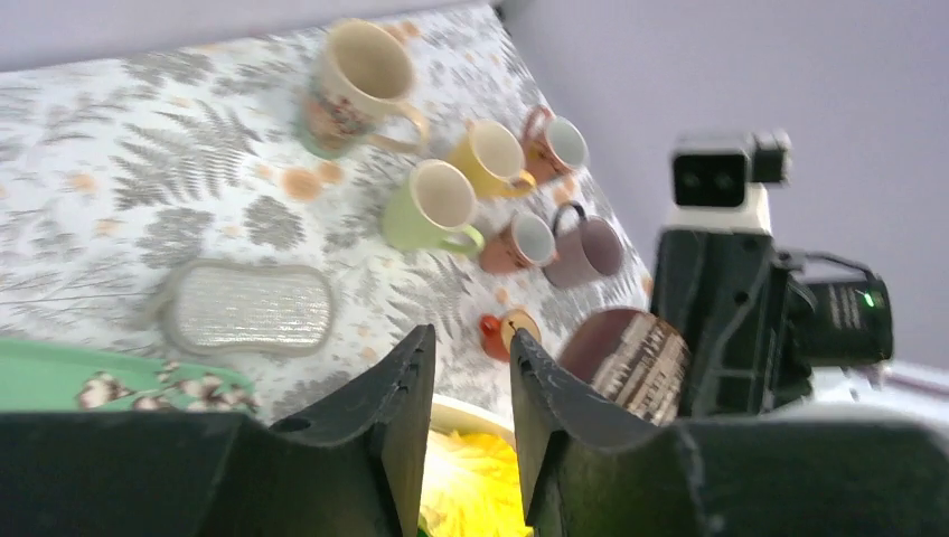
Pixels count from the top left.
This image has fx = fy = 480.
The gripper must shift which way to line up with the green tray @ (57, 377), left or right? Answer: left
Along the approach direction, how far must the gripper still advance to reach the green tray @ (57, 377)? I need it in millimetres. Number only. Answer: 92
